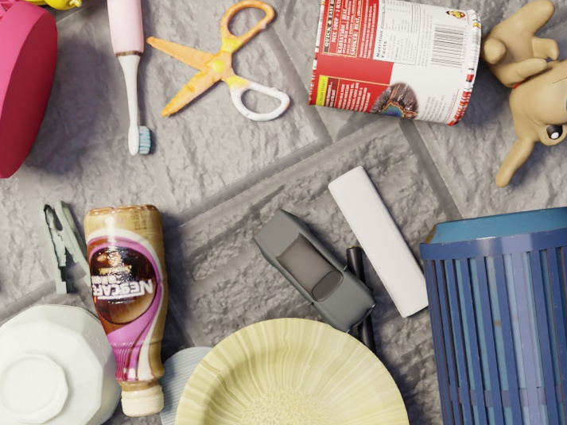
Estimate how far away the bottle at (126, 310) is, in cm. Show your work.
Edge pixels: (119, 207), (141, 417)
Real span ≈ 16.8 cm
Span in pixels = √((141 − 119)² + (417 − 207)²) = 211 px
Focal length ≈ 730 px
Distance = focal length × real span ÷ span in pixels = 730 × 16.8 ÷ 211 = 58.1 cm
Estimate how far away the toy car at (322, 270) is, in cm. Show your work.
Edge pixels: (266, 222), (363, 320)
Real span ≈ 11.1 cm
Span in pixels = √((363 − 266)² + (320 − 222)²) = 138 px
Distance = focal length × real span ÷ span in pixels = 730 × 11.1 ÷ 138 = 58.7 cm
